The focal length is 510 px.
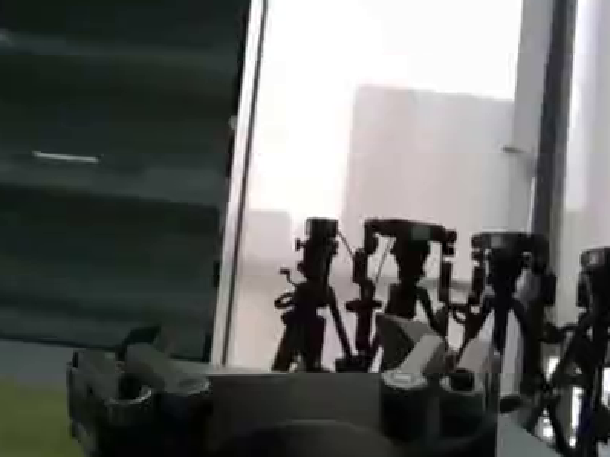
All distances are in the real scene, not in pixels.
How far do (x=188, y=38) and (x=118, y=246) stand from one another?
0.709 metres

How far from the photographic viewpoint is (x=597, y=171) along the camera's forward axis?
189.2 centimetres

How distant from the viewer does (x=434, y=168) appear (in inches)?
72.82

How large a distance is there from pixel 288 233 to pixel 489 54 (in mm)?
1001

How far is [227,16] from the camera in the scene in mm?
1637

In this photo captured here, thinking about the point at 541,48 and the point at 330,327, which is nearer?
the point at 330,327

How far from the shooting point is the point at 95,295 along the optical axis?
151.5 centimetres

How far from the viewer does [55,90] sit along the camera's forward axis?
1.559 m

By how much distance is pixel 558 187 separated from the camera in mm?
1856

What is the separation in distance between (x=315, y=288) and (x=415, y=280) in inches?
11.09

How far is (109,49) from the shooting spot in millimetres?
1244

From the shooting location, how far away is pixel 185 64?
126.2 cm

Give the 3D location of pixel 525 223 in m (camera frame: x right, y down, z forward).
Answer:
(0.788, -0.017, 1.882)

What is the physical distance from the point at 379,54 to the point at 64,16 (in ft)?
3.563

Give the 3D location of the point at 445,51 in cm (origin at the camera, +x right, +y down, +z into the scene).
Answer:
(50.6, -64.2, 186.8)

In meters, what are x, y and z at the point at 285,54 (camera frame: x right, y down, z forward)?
(-0.073, -0.618, 1.794)

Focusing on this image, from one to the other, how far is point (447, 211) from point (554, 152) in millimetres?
431

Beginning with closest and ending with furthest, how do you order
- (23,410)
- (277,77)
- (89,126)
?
(23,410) < (89,126) < (277,77)

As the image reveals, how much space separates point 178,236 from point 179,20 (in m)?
0.709

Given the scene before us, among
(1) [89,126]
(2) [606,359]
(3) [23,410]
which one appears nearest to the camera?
(3) [23,410]

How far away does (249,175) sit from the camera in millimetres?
1735

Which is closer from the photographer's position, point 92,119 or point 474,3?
point 92,119

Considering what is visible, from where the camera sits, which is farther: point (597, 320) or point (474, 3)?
point (474, 3)
